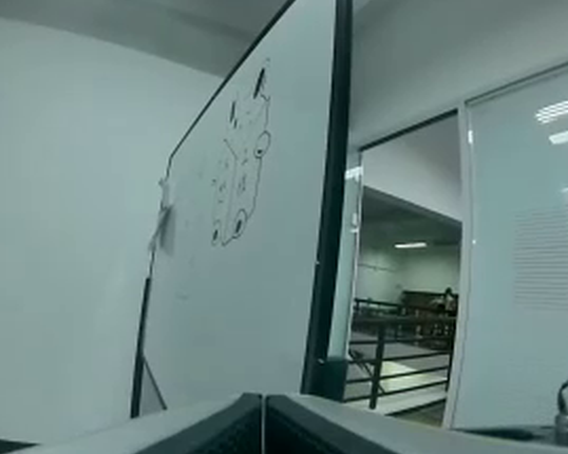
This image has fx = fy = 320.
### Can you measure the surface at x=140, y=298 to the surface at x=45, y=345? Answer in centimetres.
58.2

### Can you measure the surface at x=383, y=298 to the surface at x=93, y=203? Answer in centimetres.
219.0

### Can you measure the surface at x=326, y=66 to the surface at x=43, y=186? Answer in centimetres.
172.3

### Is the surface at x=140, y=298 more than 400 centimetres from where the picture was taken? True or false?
false

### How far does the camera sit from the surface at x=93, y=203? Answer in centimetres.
157.1

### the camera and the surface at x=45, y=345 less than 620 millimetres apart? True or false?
false

